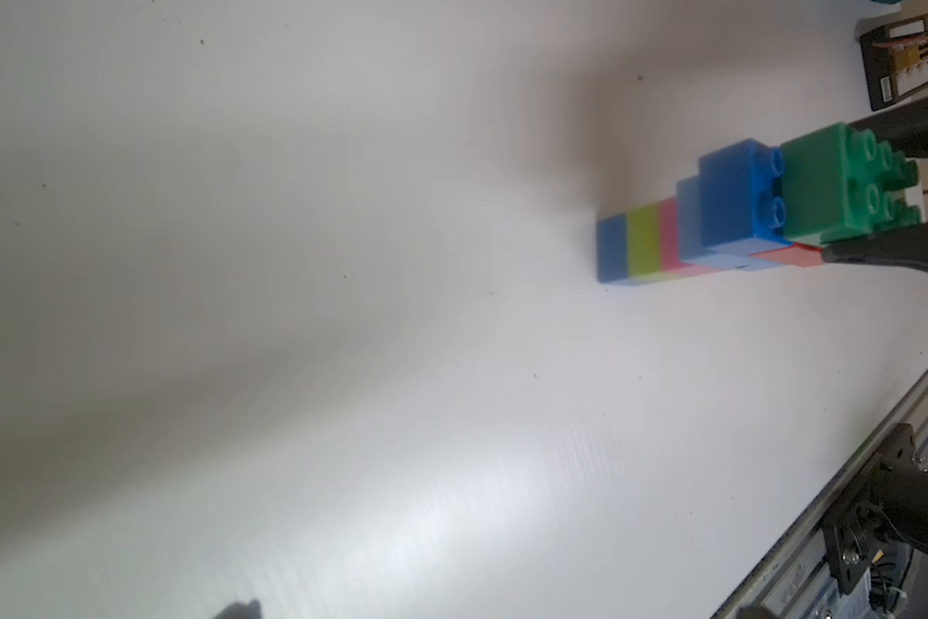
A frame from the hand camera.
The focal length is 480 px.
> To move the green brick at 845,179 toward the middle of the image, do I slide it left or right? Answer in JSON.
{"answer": "left"}
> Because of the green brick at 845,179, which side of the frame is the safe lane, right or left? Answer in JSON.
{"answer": "left"}
